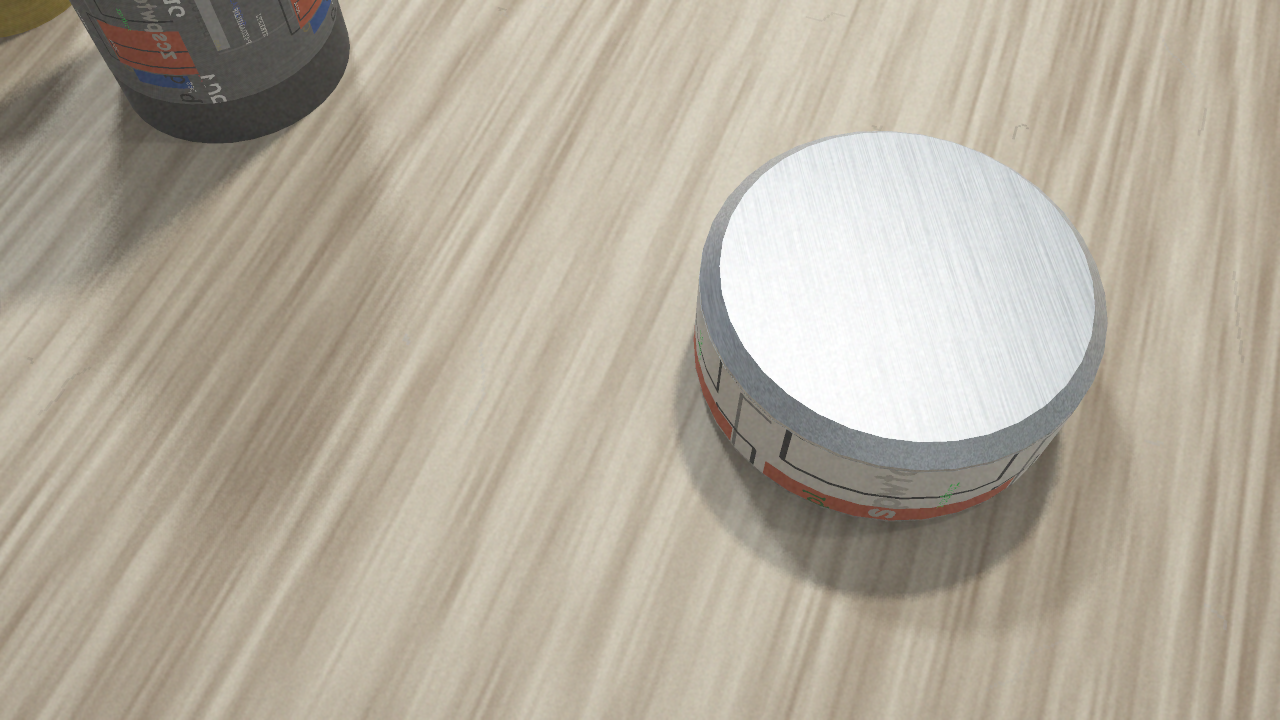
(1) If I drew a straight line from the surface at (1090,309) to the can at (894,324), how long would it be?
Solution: Approximately 40 millimeters
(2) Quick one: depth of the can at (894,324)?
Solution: Approximately 217 millimeters
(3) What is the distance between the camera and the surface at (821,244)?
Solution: Approximately 227 millimeters
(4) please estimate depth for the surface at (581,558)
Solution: Approximately 229 millimeters
